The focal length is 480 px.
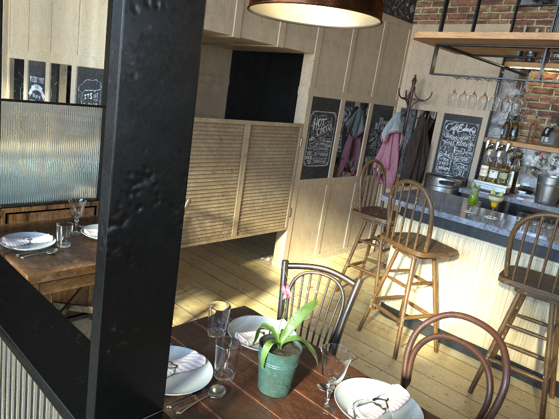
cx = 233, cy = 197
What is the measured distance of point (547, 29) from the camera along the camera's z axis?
14.1ft

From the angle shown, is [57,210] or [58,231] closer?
[58,231]

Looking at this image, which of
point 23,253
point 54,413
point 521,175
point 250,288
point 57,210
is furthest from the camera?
point 521,175

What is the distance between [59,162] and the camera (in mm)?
2893

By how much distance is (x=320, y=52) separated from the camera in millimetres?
4217

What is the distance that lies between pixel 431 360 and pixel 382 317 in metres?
0.62

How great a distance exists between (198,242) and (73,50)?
5.44 feet

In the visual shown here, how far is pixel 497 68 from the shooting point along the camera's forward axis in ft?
15.1

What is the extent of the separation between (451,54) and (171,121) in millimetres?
5326

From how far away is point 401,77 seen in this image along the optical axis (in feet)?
17.3

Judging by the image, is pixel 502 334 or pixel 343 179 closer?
pixel 502 334

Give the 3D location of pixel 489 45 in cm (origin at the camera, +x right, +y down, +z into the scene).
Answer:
(175, -104, 330)

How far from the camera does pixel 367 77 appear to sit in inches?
190

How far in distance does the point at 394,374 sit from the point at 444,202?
1411 mm

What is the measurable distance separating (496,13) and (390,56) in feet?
3.32

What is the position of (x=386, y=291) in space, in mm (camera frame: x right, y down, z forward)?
(1216, 747, 3820)

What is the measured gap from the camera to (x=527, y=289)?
8.88 ft

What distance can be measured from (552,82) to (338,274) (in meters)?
2.11

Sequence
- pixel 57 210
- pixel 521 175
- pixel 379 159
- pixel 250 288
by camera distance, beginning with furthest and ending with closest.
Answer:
pixel 379 159 > pixel 521 175 > pixel 250 288 > pixel 57 210

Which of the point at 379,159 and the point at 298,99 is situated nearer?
the point at 298,99

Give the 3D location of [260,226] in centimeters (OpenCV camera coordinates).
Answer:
(23, 26, 426)

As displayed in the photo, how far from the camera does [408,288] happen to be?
322 centimetres

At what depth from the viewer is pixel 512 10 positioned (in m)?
4.49
